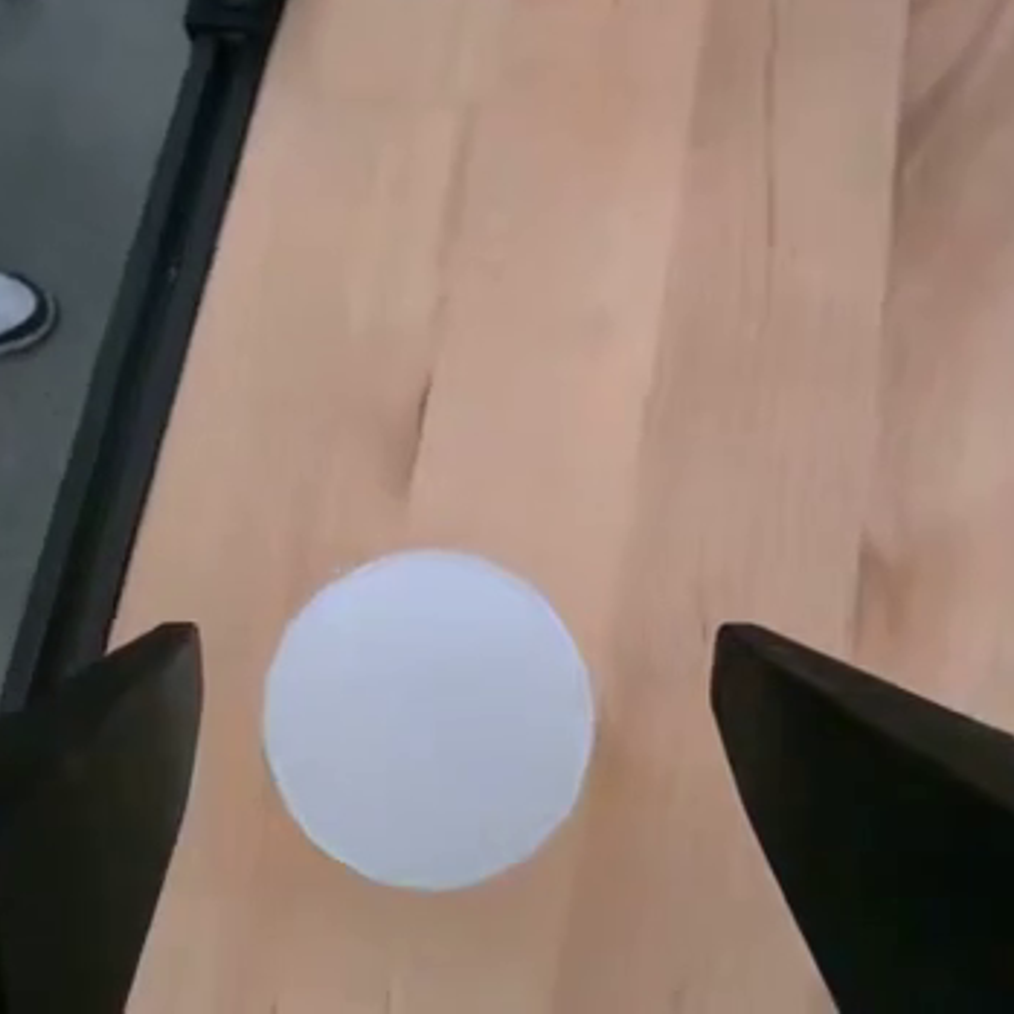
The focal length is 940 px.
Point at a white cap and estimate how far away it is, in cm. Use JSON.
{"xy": [425, 716], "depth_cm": 12.7}
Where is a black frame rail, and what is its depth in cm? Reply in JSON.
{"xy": [111, 466], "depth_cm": 20.7}
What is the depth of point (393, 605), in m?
0.130
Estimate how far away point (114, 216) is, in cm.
115.9
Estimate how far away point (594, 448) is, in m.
0.197
